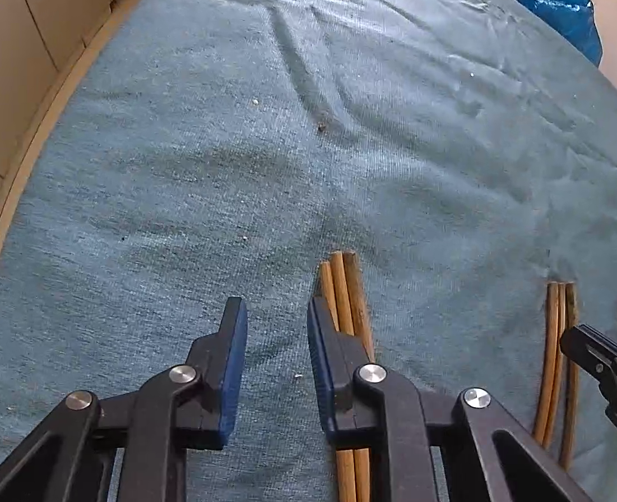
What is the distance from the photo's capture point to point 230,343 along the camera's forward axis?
0.316 feet

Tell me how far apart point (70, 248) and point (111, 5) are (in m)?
1.366

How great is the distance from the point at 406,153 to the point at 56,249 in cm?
18.1

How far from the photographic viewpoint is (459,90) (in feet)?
0.678

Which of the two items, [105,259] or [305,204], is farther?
[305,204]

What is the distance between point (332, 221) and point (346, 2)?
171mm

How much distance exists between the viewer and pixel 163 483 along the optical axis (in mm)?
48

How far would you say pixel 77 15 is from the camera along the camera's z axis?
0.722 m

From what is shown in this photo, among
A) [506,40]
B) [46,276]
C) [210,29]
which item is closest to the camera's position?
[46,276]

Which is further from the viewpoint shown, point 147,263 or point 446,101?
point 446,101

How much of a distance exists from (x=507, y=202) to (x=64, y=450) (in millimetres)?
239

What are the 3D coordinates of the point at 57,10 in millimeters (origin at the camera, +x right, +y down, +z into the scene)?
(-723, -690, 613)

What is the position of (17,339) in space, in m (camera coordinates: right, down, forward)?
(-0.123, 0.042, 0.105)

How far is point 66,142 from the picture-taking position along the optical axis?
5.10 inches

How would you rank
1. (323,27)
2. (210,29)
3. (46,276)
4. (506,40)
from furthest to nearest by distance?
1. (506,40)
2. (323,27)
3. (210,29)
4. (46,276)

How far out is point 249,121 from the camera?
15.8cm

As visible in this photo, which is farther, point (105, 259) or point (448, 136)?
point (448, 136)

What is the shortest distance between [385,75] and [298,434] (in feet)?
0.662

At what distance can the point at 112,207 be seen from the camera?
0.131 metres

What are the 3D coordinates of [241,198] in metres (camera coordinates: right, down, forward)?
(-0.029, -0.023, 0.149)

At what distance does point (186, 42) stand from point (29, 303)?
0.523ft

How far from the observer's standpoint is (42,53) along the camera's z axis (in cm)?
64.5

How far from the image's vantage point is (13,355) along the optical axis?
10.3cm
